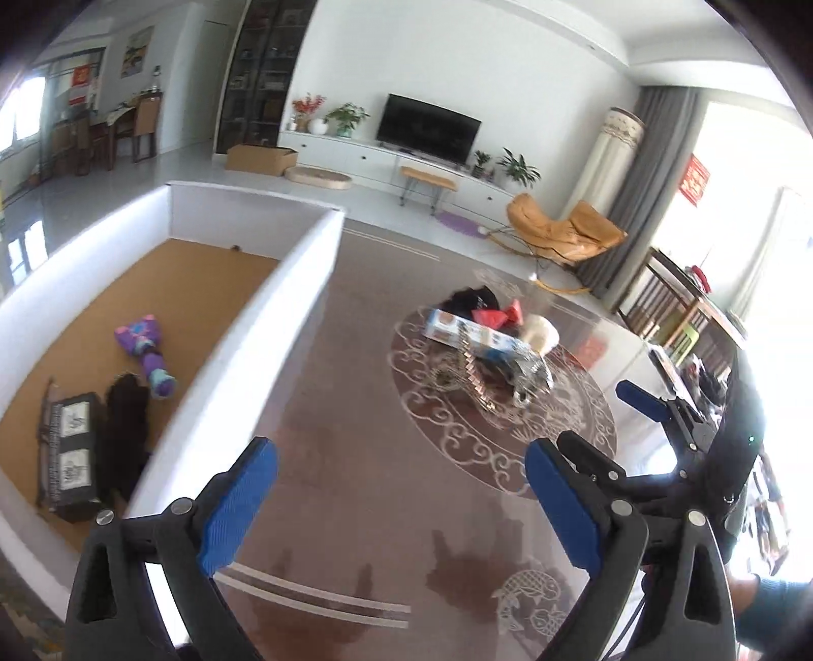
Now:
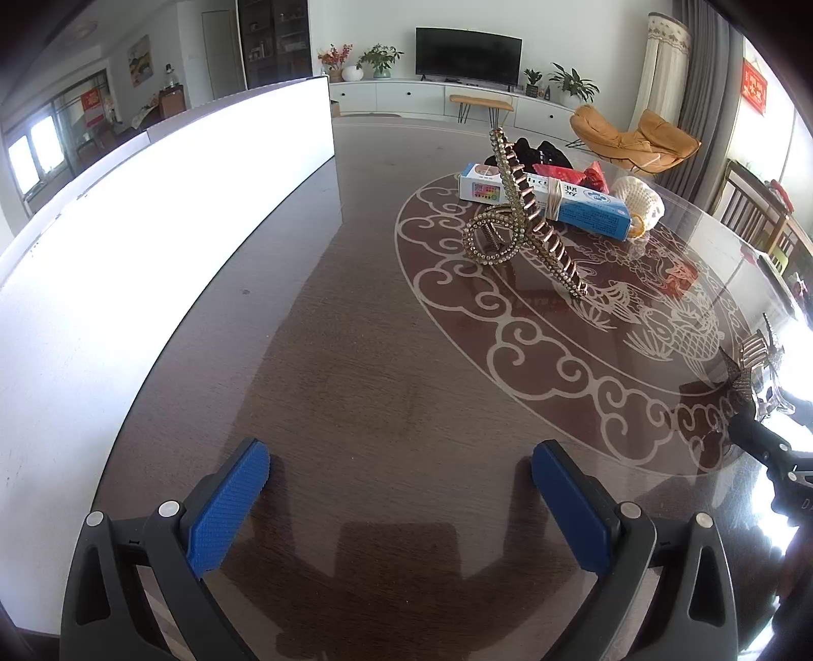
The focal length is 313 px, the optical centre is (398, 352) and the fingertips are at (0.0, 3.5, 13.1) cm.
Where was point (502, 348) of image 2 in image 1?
[448, 439]
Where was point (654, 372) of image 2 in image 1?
[527, 450]
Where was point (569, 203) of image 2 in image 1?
[493, 350]
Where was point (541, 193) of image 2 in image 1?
[476, 342]
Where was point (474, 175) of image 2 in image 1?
[436, 323]
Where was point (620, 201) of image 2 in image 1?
[526, 344]
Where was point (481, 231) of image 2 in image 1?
[439, 371]
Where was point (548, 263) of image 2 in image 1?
[473, 393]
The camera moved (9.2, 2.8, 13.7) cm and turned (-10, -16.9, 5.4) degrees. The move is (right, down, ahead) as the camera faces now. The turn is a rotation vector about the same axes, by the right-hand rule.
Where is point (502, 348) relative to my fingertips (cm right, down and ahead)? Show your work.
Match in image 1: (448, 439)
Lens distortion: small
With the camera's turn undone = (448, 439) rotated by (10, 16.9, -5.4) degrees = (553, 378)
Disparity in x = 553 - 502 = 51 px
Pixels from centre = 553 - 398 = 155 px
Depth = (focal length * move right - pixels from centre * move ahead) / disparity = (313 * 9.2 - 155 * 13.7) / 51 = (2879.6 - 2123.5) / 51 = 756.1 / 51 = 14.8 cm
Right of the camera = (x - centre x) * depth / focal length = (502 - 398) * 14.8 / 313 = 4.9 cm
Down from the camera = (y - centre y) * depth / focal length = (348 - 352) * 14.8 / 313 = -0.2 cm
Offset = (right, down, depth) - fingertips = (4.9, -0.2, 14.8) - (0.0, 3.5, 13.1) = (4.9, -3.7, 1.7) cm
If I closed now, would that point be between the fingertips? no
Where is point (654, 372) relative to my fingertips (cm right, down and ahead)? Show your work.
Match in image 1: (527, 450)
Lens distortion: too large to triangulate
Estimated depth ~ 13.6 cm
Right of the camera ~ 14.8 cm
Down from the camera ~ 1.2 cm
Offset = (right, down, depth) - fingertips = (14.8, 1.2, 13.6) - (0.0, 3.5, 13.1) = (14.8, -2.3, 0.5) cm
If I closed now, would that point be between the fingertips? no
